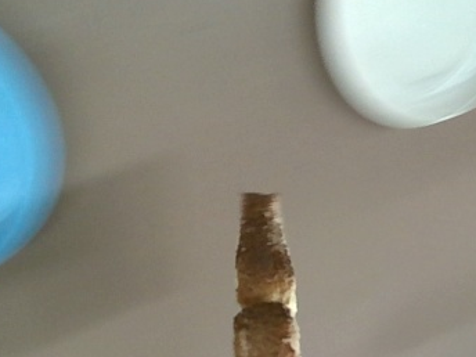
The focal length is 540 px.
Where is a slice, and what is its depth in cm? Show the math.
Location: (266, 332)
Edges: (235, 337), (299, 331)
Size in the image = sqrt((299 - 235)**2 + (337 - 331)**2) = 64 px
Actual size ~ 1.7 cm
Depth = focal length * actual size / size in the image = 540 * 1.7 / 64 = 14.3 cm
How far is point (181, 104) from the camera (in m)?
0.387
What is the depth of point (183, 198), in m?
0.422
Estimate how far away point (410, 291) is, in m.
0.586
